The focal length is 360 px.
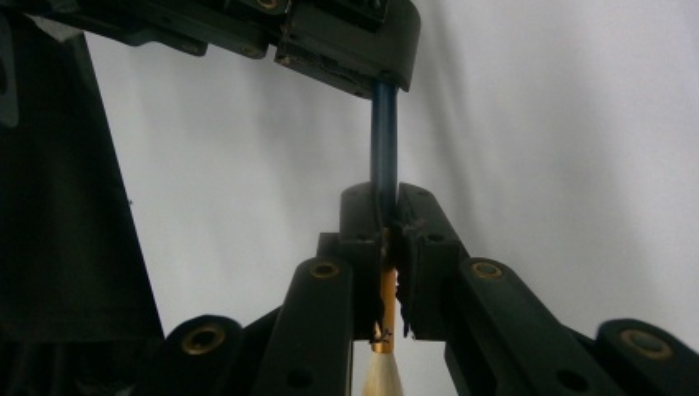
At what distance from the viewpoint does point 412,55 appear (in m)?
0.09

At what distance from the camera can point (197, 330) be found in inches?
2.30

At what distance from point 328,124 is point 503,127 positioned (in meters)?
0.09

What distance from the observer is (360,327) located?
80 millimetres

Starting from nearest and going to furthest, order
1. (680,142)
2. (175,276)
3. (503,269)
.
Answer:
(503,269) < (680,142) < (175,276)

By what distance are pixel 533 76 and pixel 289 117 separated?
125 millimetres

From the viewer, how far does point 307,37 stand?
3.06 inches

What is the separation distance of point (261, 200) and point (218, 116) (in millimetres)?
54

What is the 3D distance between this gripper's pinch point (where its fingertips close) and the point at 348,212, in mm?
27

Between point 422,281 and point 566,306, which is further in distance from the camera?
point 566,306

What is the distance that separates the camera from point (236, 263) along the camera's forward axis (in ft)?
0.65

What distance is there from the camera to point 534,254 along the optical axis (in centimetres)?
17.3

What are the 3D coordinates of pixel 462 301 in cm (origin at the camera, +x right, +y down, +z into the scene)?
(2.2, 2.0, 6.9)

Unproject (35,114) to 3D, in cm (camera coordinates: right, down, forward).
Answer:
(-18.6, -4.9, 21.1)

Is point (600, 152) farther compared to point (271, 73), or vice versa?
point (271, 73)

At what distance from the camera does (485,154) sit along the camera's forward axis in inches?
7.00

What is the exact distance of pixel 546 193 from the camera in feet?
0.57

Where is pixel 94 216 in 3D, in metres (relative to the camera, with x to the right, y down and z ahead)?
(-0.151, 0.012, 0.211)

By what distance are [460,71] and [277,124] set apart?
99mm

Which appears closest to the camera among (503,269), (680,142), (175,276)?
(503,269)

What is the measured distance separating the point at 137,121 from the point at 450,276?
207mm

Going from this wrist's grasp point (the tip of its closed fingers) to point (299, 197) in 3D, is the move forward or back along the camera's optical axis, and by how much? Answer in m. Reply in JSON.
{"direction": "forward", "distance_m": 0.080}

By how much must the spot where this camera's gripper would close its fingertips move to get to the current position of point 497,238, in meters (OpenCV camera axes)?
(0.064, 0.014, 0.063)

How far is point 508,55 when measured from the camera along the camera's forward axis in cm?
17.7

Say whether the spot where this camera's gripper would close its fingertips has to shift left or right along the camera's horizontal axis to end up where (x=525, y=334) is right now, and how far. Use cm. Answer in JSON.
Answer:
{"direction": "right", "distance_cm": 1.8}

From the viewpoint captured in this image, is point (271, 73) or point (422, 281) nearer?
point (422, 281)

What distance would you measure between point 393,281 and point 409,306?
0.037ft
